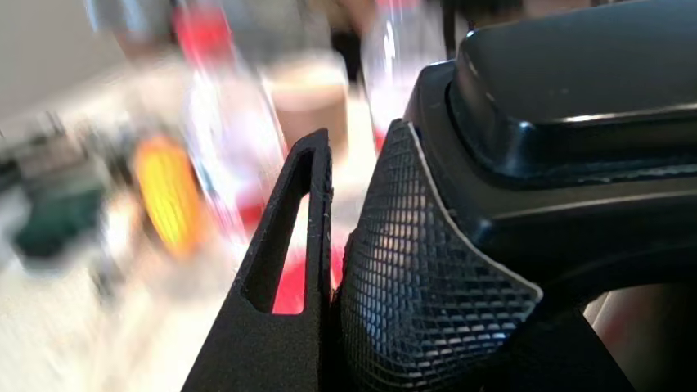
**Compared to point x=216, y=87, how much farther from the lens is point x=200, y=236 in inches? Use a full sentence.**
The extra depth of point x=200, y=236 over point x=216, y=87 is 5.8 inches.

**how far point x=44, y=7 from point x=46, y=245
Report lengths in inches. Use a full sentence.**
A string stretched from point x=44, y=7 to point x=46, y=245 would measure 56.8 inches.

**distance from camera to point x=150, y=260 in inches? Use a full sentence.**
The distance from the camera to point x=150, y=260 comes out to 18.2 inches.

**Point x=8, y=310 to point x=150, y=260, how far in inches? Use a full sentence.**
Going straight from point x=8, y=310 to point x=150, y=260 covers 4.7 inches.

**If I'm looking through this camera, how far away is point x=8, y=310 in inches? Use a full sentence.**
The scene depth at point x=8, y=310 is 17.1 inches.

